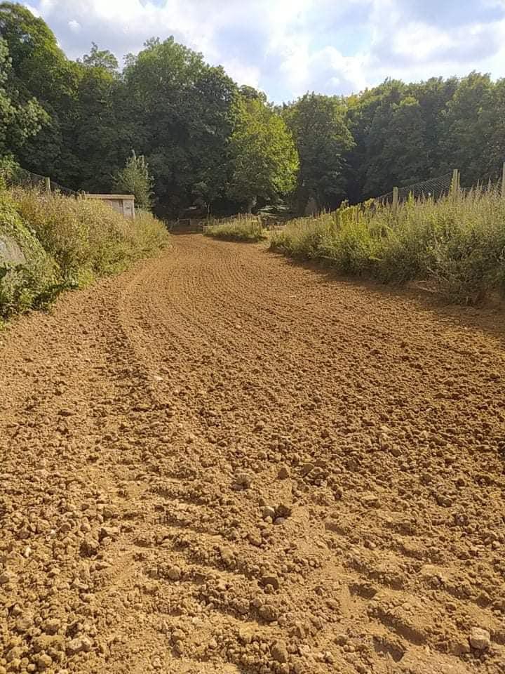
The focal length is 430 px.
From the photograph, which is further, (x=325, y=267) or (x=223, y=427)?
(x=325, y=267)

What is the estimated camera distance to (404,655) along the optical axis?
58.0 inches

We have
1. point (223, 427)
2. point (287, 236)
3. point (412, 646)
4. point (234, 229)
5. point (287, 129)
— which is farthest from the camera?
point (287, 129)

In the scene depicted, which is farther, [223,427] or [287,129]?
[287,129]

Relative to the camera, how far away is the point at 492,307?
197 inches

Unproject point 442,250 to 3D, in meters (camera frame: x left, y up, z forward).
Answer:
(-2.72, 1.24, 6.18)

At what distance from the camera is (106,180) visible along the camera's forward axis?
108 feet

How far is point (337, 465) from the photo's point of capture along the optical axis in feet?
8.14

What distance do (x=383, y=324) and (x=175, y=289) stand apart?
14.1 feet

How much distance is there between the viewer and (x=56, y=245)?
302 inches

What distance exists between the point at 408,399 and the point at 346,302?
320 cm

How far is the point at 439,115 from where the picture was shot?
34406 millimetres

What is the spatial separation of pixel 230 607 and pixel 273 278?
300 inches

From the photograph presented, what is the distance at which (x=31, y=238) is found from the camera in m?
6.89

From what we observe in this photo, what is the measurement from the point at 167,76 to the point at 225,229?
2114 cm

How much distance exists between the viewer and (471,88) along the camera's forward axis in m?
30.9

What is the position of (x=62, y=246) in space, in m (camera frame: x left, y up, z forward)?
(3.41, 1.63, 7.75)

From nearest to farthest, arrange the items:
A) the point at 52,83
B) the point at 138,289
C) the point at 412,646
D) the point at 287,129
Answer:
the point at 412,646 → the point at 138,289 → the point at 52,83 → the point at 287,129

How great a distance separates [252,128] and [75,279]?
92.9ft

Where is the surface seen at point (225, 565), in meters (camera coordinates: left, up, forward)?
(0.12, -0.97, 1.84)

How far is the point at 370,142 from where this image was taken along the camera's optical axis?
38719mm

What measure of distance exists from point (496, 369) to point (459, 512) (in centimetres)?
171

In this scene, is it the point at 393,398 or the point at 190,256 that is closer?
the point at 393,398
